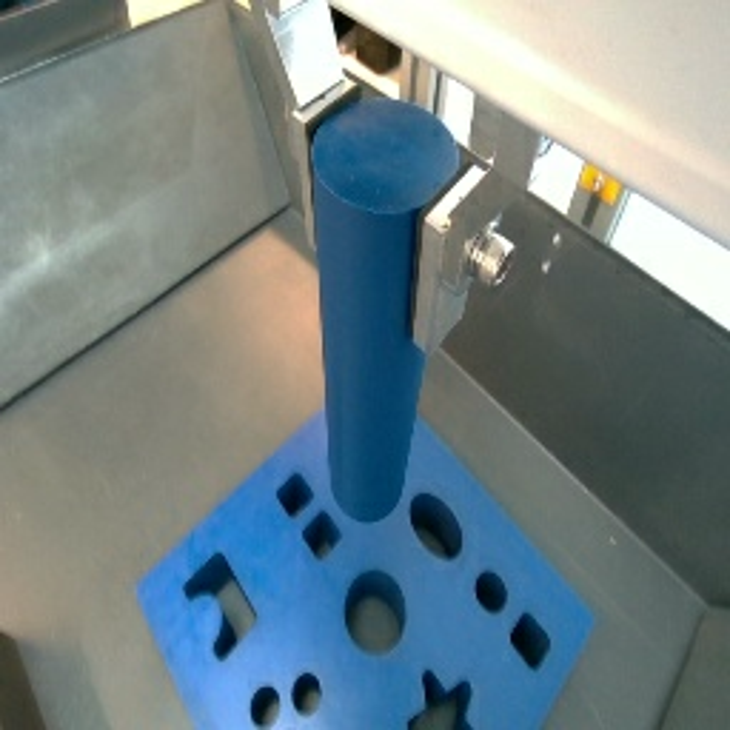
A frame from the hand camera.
**Depth of the surface at [275, 149] minus depth of the surface at [181, 560]?**
around 0.253 m

**In the actual world, the surface at [104, 275] is how far from the surface at [275, 149]?**
around 0.234 m

**Say how far the surface at [72, 172] is from the surface at [523, 215].**
around 0.434 m

